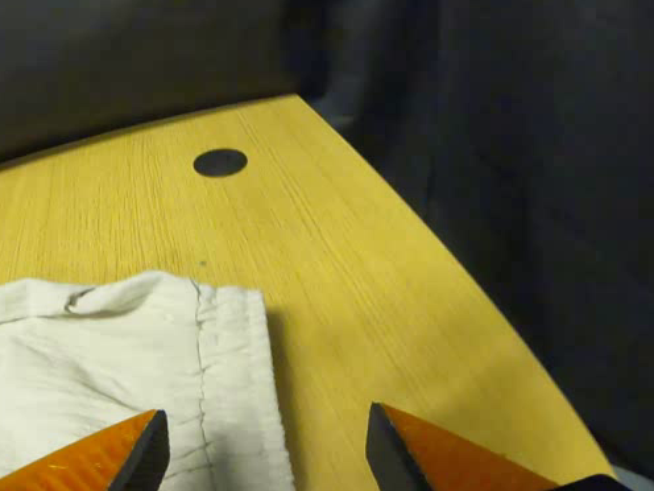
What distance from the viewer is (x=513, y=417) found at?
0.677 feet

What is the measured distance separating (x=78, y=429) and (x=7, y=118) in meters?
0.412

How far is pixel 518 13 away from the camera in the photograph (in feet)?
1.241

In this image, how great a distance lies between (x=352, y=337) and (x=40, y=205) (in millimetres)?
328

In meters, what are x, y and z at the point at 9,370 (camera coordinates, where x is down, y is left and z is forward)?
(0.088, 0.187, 0.192)

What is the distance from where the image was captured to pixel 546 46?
0.374 m

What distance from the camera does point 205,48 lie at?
42.4 centimetres

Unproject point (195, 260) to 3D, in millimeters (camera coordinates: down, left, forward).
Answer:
(13, 93, 291)

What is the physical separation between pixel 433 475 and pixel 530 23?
1.608 feet

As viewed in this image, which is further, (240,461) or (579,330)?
(579,330)

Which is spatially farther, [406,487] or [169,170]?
[169,170]

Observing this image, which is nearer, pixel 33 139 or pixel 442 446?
pixel 442 446

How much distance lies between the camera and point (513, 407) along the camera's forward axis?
0.211 metres

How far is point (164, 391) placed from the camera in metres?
0.200

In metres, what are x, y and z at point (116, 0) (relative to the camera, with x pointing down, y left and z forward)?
(-0.293, 0.207, 0.331)

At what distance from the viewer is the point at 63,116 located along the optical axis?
403 millimetres

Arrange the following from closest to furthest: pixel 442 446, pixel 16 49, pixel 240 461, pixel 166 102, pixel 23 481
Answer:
pixel 23 481 < pixel 442 446 < pixel 240 461 < pixel 16 49 < pixel 166 102

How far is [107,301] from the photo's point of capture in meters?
0.213

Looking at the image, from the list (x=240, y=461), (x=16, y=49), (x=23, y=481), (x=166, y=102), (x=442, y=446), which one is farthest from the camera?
(x=166, y=102)

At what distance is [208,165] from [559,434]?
37.8 centimetres

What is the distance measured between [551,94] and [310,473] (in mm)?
466

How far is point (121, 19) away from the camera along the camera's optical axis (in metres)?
0.350

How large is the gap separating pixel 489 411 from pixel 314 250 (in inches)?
6.69
